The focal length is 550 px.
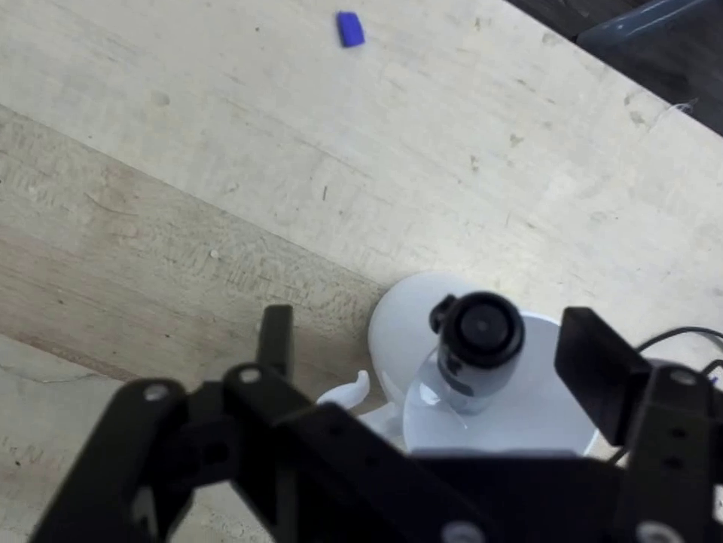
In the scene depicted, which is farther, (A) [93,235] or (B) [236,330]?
(B) [236,330]

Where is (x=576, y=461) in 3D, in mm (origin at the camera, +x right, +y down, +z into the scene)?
(37, 33, 98)

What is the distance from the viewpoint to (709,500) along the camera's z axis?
79 mm

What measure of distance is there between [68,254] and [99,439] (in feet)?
0.545

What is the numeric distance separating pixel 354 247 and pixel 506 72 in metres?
0.103

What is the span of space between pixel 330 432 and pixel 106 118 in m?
0.190

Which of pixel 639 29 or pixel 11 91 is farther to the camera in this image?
pixel 639 29

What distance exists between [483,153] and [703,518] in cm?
20.2

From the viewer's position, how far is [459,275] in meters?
0.268

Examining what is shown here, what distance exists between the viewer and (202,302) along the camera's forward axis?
0.248 metres

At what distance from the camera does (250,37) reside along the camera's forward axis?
0.229m

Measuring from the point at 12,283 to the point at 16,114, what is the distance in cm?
7.2

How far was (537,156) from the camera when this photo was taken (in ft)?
0.861

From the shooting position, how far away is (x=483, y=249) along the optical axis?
268 millimetres

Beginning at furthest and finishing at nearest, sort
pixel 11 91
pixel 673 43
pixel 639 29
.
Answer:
pixel 673 43 > pixel 639 29 > pixel 11 91

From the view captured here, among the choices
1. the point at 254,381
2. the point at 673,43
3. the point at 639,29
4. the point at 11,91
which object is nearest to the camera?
the point at 254,381

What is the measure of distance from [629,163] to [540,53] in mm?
68

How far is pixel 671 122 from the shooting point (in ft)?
0.889

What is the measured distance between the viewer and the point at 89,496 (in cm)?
8.1

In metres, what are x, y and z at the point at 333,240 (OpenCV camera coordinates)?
(-0.013, -0.014, 0.253)

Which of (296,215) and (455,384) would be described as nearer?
(455,384)

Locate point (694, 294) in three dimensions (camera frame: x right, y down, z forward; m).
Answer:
(0.169, 0.012, 0.294)

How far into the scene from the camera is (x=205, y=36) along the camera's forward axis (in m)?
0.226
